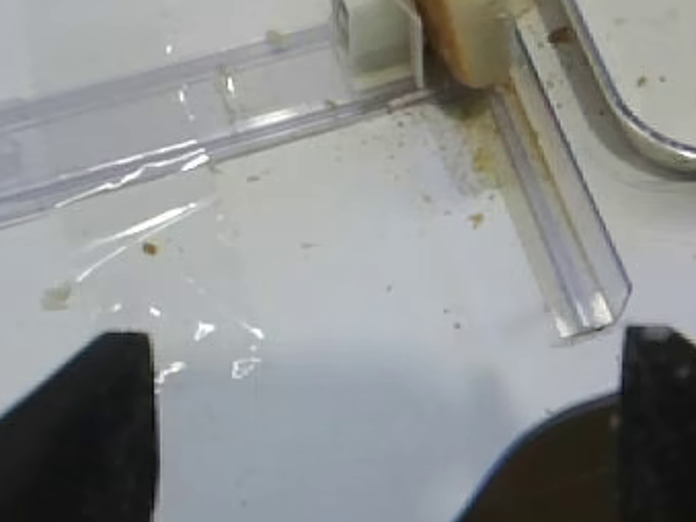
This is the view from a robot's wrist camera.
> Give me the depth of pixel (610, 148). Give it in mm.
292
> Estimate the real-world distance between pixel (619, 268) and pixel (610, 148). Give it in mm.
38
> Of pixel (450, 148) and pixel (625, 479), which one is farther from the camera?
pixel (450, 148)
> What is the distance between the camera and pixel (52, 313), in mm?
283
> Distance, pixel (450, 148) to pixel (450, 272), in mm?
39
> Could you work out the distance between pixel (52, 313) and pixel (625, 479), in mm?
201
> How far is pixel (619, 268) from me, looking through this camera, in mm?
278
